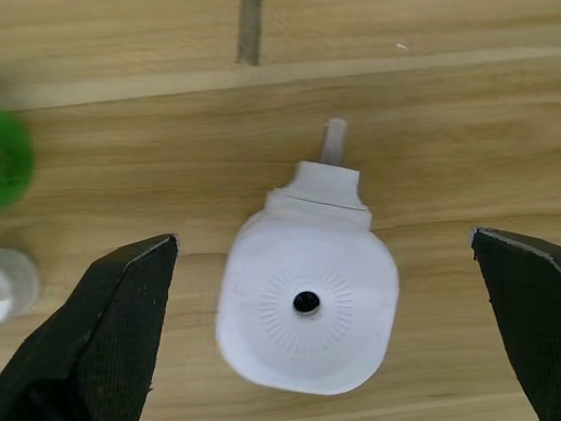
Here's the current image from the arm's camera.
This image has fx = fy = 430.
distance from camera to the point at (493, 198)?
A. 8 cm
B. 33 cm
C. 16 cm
C
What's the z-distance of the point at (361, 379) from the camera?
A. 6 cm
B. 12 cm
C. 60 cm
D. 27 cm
B
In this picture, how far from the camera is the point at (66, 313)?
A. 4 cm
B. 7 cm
B
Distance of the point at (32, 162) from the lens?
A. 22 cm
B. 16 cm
B
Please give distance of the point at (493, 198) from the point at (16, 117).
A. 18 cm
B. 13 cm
A
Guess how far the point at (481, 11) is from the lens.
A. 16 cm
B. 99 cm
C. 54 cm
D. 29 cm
A
